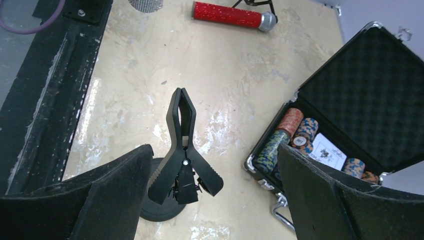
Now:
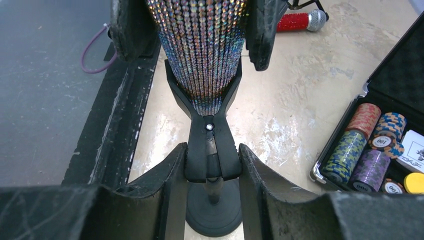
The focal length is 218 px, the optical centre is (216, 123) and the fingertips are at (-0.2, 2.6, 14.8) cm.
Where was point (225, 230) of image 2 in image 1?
[169, 215]
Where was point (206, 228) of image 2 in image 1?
[153, 215]
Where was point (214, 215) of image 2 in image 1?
[161, 202]
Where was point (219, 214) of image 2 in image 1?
[165, 203]
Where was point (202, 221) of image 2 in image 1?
[149, 209]
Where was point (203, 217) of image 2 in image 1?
[151, 206]
